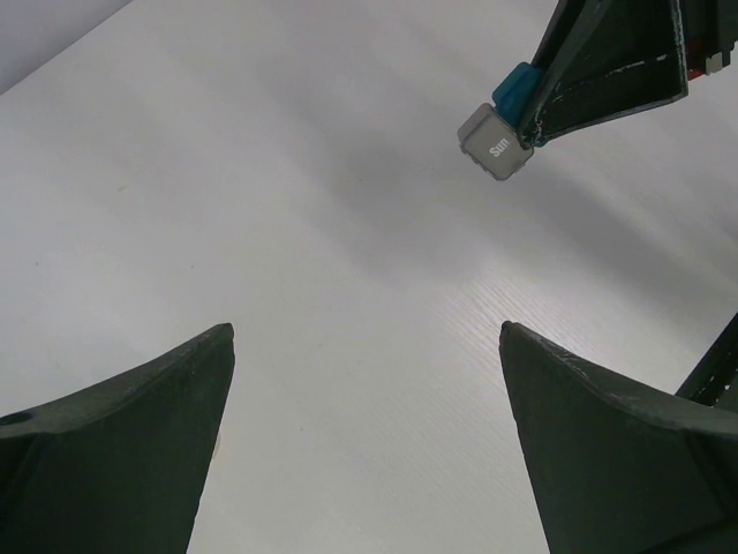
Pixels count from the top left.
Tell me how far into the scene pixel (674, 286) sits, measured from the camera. approx. 43.9 centimeters
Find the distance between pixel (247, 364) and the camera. approx. 41.2 centimeters
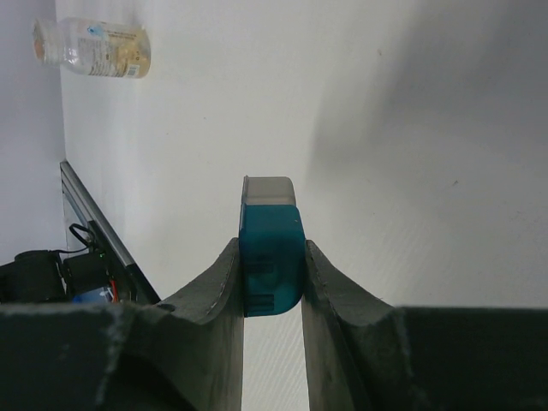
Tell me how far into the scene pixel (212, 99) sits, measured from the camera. approx. 28.0 centimeters
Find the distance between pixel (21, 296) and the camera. approx. 46.0 centimeters
